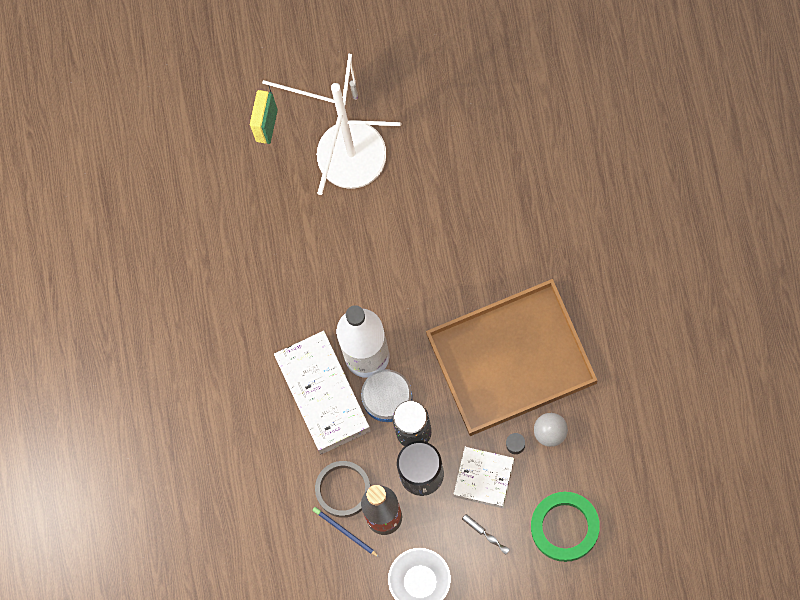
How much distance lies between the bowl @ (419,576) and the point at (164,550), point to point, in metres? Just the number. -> 0.43
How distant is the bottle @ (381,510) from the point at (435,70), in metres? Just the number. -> 0.82
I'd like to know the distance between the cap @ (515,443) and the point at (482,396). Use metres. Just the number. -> 0.10
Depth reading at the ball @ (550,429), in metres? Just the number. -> 4.34
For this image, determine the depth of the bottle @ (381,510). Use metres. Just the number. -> 4.20
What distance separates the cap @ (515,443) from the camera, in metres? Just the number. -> 4.37
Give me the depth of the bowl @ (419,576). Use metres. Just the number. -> 4.34
